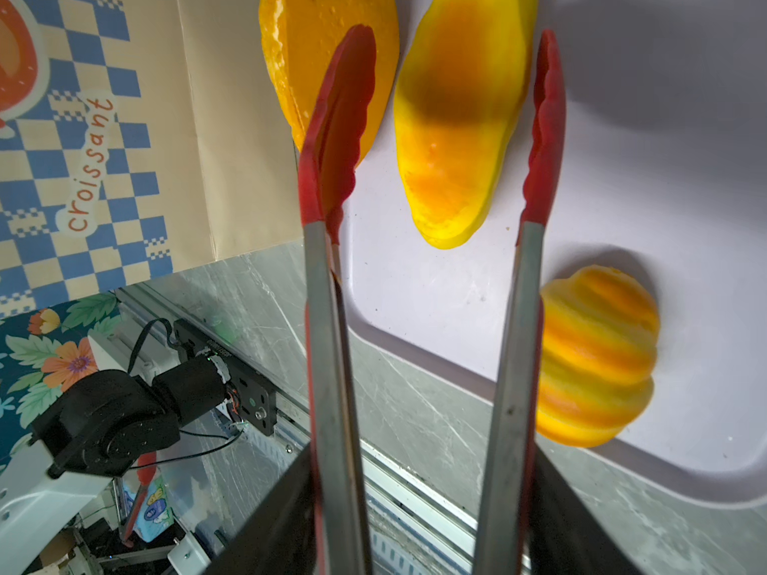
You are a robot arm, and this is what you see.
- pointing at the oval bread @ (458, 129): required horizontal and vertical move
Measure in millimetres. Don't use digits.
- Twenty millimetres right, then seventy millimetres up
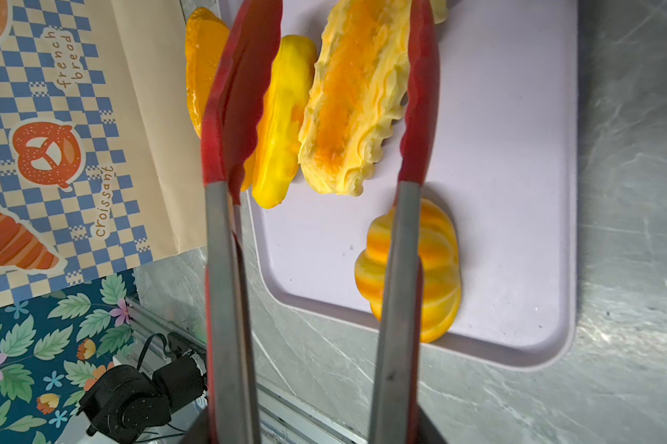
- pointing at the ridged loaf @ (359, 77): required horizontal and vertical move
Measure in millimetres. Don't use digits.
- Thirty-one millimetres right, then sixty-nine millimetres up
